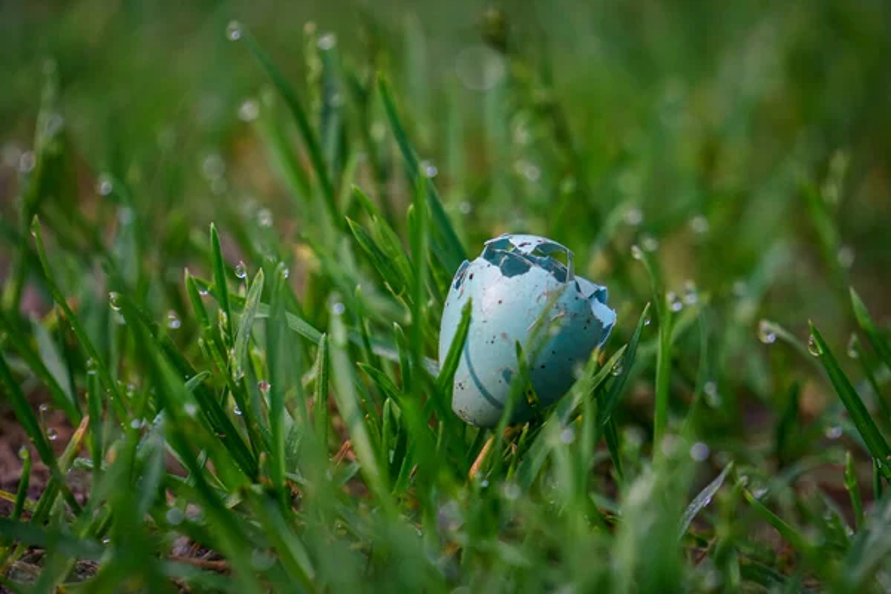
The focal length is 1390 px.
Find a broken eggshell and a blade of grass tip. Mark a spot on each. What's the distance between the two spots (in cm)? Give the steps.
Broken eggshell: at (514, 320), depth ≈ 14.7 cm
Blade of grass tip: at (419, 278), depth ≈ 15.4 cm
Offset across the image ≈ 1.1 cm
Depth offset = 15.4 - 14.7 = 0.7 cm
Distance = sqrt(offset across the image^2 + depth offset^2) = sqrt(1.1^2 + 0.7^2) = 1.3 cm
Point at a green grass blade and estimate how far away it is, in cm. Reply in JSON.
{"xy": [299, 122], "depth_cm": 19.8}
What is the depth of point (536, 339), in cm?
14.8
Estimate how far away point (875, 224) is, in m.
0.252
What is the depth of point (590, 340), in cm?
15.0
